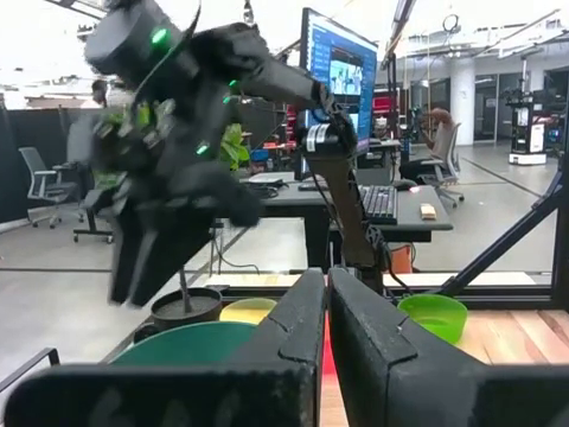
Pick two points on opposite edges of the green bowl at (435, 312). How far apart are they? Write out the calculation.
Actual span ≈ 11.1 cm
Edges: (405, 298), (464, 327)
Span in the image = √((464 − 405)² + (327 − 298)²) = 66 px
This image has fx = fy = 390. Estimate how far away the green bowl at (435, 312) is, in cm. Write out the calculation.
Distance from the camera = focal length × actual span ÷ span in the image = 390 × 11.1 ÷ 66 = 65.6 cm
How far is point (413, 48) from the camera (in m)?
4.741
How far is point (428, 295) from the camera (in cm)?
71.4
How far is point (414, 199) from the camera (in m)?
1.399
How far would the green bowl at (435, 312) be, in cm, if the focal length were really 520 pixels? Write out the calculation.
Distance from the camera = focal length × actual span ÷ span in the image = 520 × 11.1 ÷ 66 = 87.5 cm
